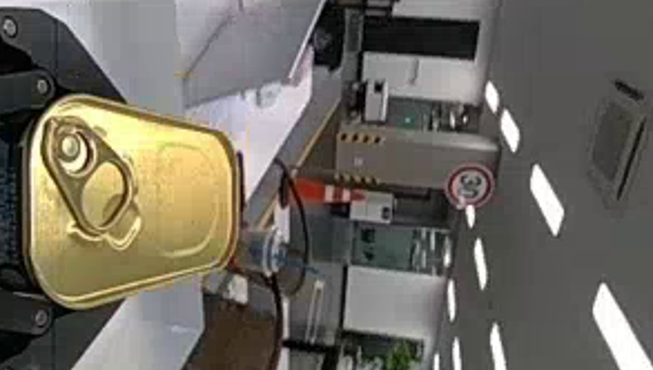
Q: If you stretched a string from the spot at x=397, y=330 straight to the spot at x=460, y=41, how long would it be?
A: 6.274 m
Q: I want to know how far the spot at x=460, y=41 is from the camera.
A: 9.908 m
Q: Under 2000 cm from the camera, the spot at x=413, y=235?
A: yes
